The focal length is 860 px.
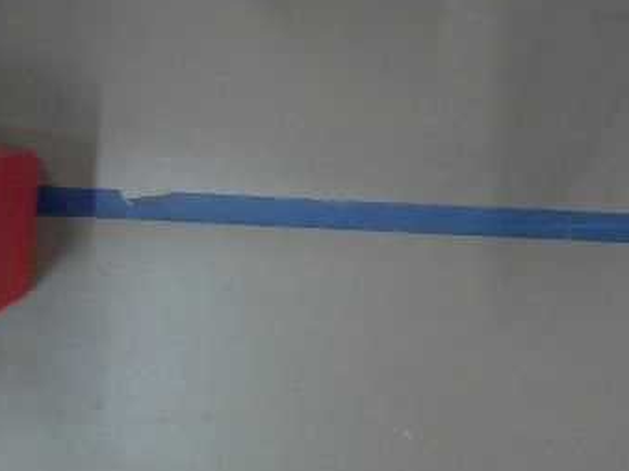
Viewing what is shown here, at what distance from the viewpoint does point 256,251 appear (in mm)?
291

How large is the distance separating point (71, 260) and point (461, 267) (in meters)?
0.13

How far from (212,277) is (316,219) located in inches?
1.59

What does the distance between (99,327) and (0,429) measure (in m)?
0.05

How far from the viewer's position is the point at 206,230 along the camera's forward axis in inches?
11.48

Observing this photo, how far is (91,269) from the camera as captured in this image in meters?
0.30

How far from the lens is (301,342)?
29.5 centimetres

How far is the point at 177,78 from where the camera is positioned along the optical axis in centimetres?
28.4

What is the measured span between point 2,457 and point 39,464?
13 mm

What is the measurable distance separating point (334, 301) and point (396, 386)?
3.7 cm

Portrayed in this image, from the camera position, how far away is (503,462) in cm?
29.7

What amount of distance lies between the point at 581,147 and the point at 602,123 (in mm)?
10

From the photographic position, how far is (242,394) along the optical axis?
29.9 cm

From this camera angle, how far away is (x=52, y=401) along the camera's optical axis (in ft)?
1.00

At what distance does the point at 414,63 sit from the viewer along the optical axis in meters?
0.28

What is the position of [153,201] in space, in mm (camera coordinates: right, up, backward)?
(-54, 11, -291)

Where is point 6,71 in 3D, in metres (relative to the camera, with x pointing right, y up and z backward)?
(-0.100, 0.054, -0.288)

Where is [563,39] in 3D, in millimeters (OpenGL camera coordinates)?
(81, 64, -274)
